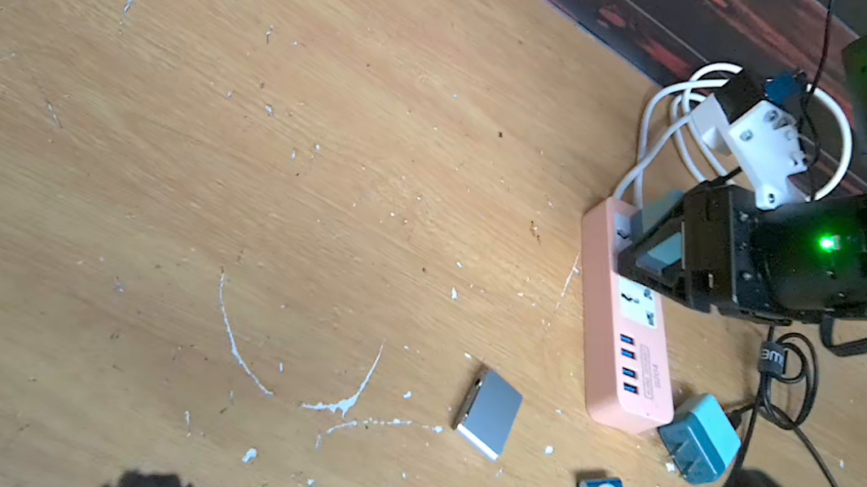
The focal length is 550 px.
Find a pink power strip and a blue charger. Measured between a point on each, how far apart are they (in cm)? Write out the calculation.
Pink power strip: at (622, 316), depth: about 37.7 cm
Blue charger: at (699, 438), depth: about 36.1 cm
Offset across the image: about 8.5 cm
Depth offset = 37.7 - 36.1 = 1.6 cm
Distance = sqrt(offset across the image^2 + depth offset^2) = sqrt(8.5^2 + 1.6^2) = 8.6 cm
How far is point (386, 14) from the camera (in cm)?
45.1
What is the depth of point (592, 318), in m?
0.388
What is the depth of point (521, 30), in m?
0.527
